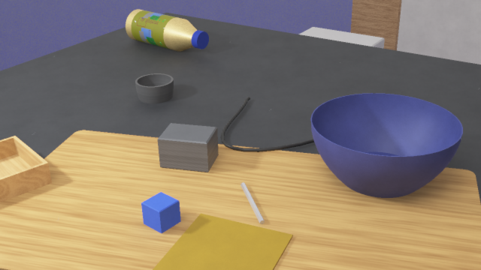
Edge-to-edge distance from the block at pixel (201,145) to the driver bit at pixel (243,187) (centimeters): 4.6 cm
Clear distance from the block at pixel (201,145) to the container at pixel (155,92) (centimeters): 15.0 cm
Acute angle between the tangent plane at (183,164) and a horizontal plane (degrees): 90°
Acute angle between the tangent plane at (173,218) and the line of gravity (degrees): 0°
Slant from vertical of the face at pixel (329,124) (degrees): 21°
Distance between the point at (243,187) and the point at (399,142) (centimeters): 19.1 cm
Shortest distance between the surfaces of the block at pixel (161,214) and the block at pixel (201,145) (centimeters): 8.3 cm
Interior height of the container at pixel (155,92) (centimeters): 2.4 cm
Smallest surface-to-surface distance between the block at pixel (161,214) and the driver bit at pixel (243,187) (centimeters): 7.1 cm
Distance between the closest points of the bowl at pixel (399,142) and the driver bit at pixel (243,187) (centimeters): 8.2 cm
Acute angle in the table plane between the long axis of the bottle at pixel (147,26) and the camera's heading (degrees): 50°
